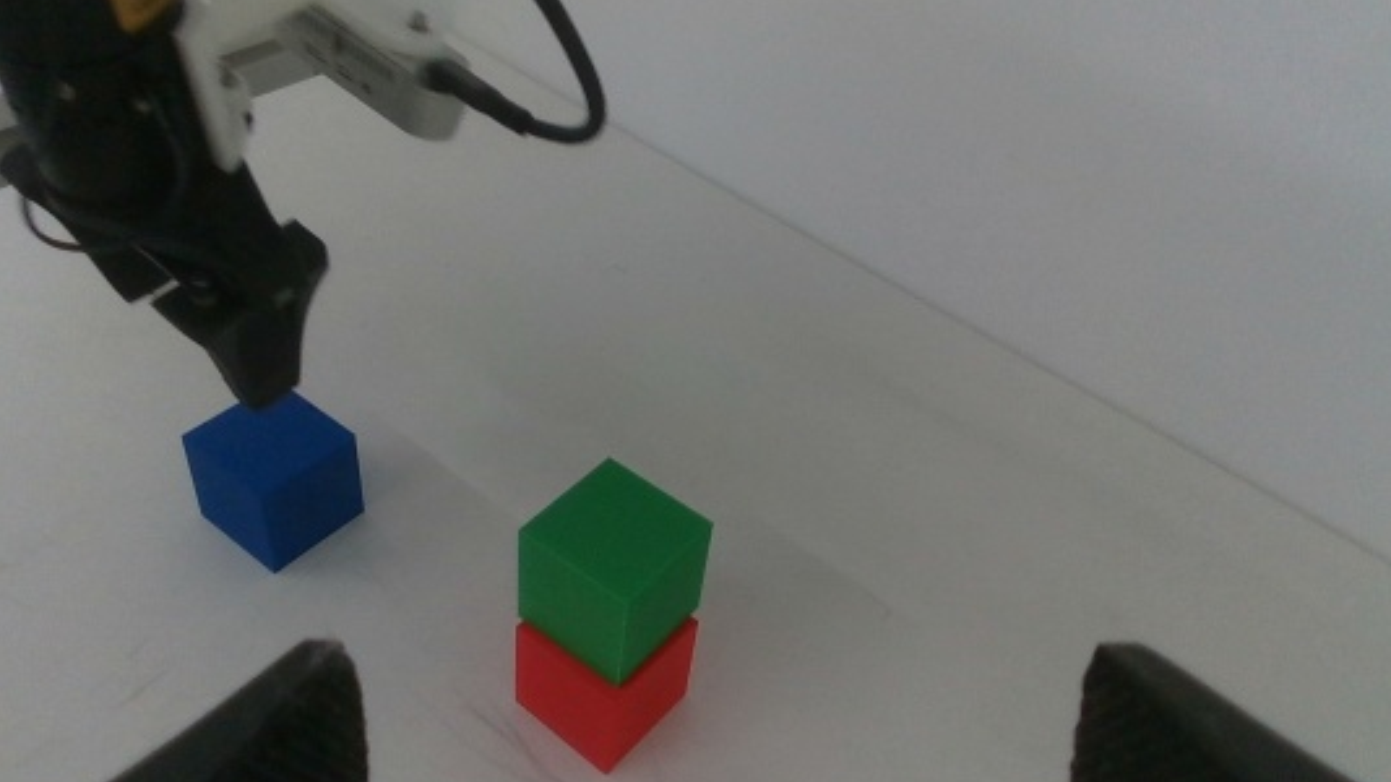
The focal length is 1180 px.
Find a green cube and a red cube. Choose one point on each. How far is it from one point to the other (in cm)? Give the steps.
Green cube: at (613, 564), depth: about 40.5 cm
Red cube: at (603, 684), depth: about 43.7 cm
Difference in the image plane: about 4.9 cm
Depth difference = 43.7 - 40.5 = 3.2 cm
Distance = sqrt(difference in the image plane^2 + depth difference^2) = sqrt(4.9^2 + 3.2^2) = 5.9 cm
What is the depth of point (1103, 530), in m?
0.587
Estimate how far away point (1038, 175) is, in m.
0.614
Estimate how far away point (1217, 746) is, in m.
0.094
